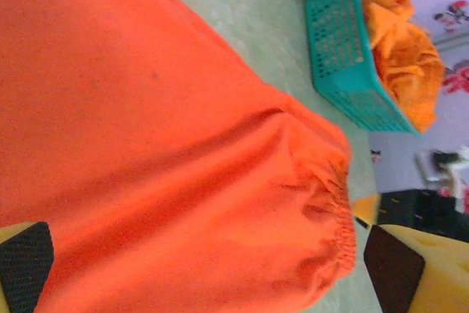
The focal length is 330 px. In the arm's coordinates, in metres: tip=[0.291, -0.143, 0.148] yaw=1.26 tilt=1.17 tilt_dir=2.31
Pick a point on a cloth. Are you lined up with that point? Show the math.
Cloth: pixel (100, 117)
Where the gripper would land if lowered vertically: (31, 233)
Error right in the picture: about 0.027 m
Error up in the picture: about 0.074 m
Picture right, in the arm's axes = (cos(yaw), sin(yaw)) = (cos(1.26), sin(1.26)) = (0.306, 0.952)
Picture up, in the arm's axes = (-sin(yaw), cos(yaw)) = (-0.952, 0.306)
Move = error right * picture right + error up * picture up = 0.027 * (0.306, 0.952) + 0.074 * (-0.952, 0.306) = (-0.062, 0.048) m
Target = tip + move = (0.291, -0.143) + (-0.062, 0.048) = (0.229, -0.095) m
Distance to move = sqrt((-0.062)^2 + 0.048^2) = 0.078 m
Lined up (within 0.02 m)? 0.078 >= 0.02, so no
